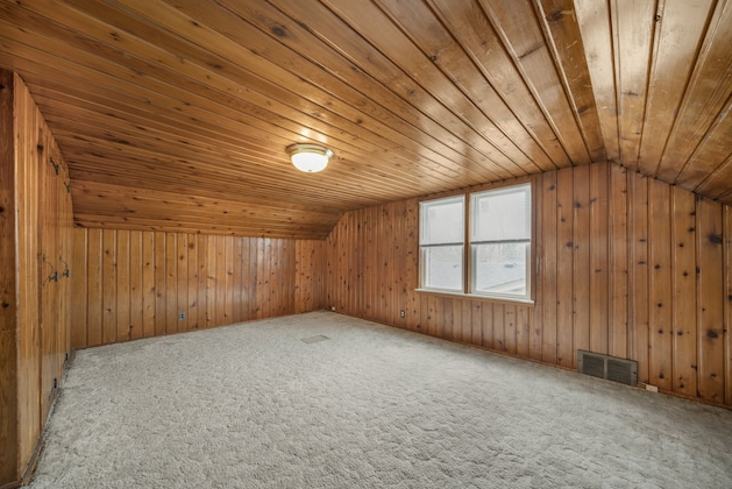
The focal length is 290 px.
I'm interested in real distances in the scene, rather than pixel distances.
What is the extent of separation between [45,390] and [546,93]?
345 cm

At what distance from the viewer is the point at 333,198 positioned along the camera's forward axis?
166 inches

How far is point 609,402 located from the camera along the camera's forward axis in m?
2.17

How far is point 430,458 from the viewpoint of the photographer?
62.2 inches

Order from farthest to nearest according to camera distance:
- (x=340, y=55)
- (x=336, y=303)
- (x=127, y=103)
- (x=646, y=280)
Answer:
(x=336, y=303) → (x=646, y=280) → (x=127, y=103) → (x=340, y=55)

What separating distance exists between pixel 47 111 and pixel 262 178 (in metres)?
1.62

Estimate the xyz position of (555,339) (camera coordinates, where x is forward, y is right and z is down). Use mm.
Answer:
(2862, 1883, 941)

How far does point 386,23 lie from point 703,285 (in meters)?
3.01

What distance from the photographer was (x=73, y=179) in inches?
113

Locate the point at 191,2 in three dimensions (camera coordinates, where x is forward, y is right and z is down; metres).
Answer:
(0.97, -0.58, -0.81)

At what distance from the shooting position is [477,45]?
3.85 ft

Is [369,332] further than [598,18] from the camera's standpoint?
Yes

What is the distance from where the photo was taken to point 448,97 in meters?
1.56

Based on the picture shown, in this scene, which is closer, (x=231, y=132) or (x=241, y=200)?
(x=231, y=132)

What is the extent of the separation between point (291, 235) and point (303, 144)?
124 inches

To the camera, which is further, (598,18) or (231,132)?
(231,132)

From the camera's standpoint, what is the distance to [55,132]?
6.61 feet

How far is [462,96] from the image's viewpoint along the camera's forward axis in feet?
5.08

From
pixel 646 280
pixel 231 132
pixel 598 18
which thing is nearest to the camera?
pixel 598 18

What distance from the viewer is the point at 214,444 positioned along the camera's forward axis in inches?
66.2

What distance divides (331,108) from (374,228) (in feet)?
10.2

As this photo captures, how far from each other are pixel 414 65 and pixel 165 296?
4.29 meters

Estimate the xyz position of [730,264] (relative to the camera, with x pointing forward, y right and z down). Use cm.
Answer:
(214, 272, 15)
